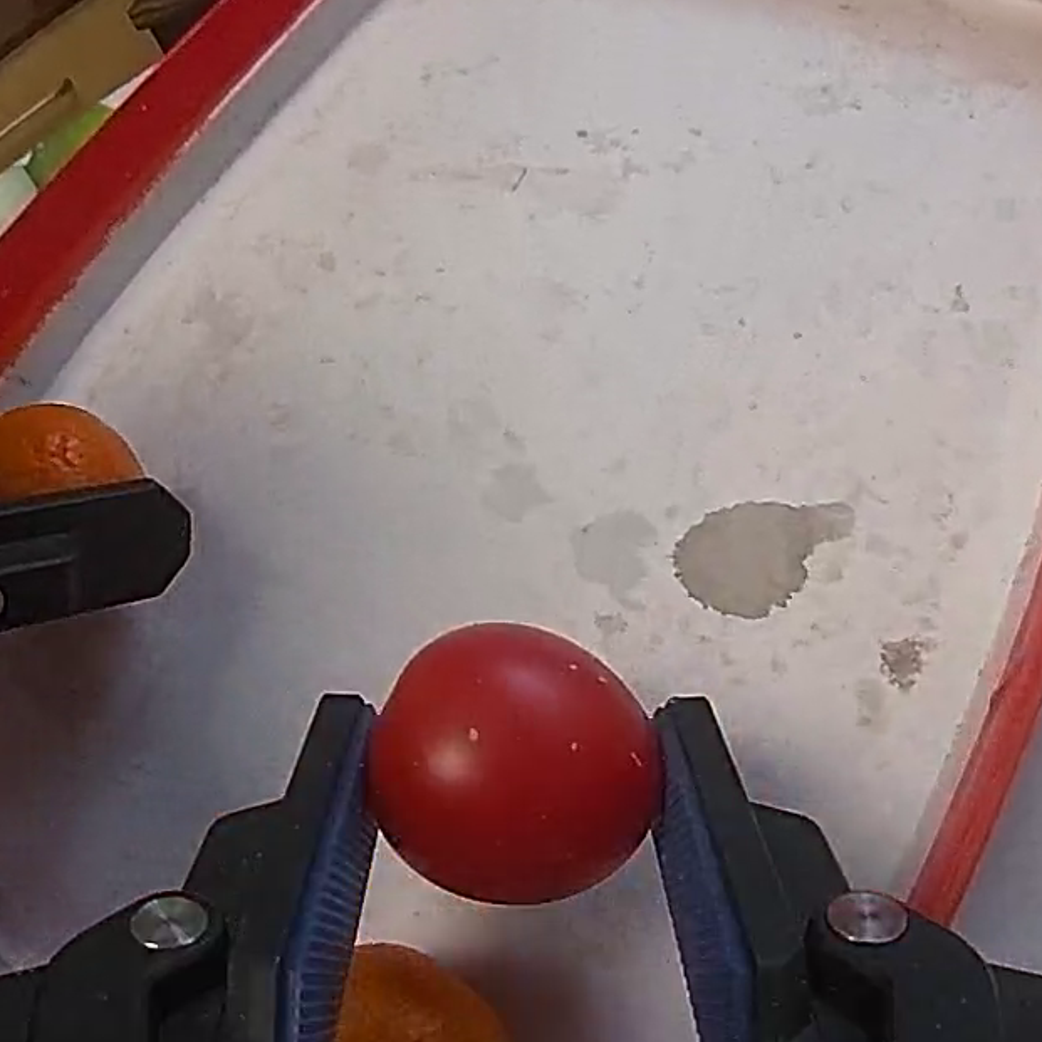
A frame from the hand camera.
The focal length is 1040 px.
A string stretched from the red tomato seen at column 512, row 762 to the red-rimmed white tray seen at column 643, row 240 would measure 0.118 m.
The estimated width of the red tomato seen at column 512, row 762 is 0.031 m.
The camera sees the red-rimmed white tray at a depth of 0.192 m.
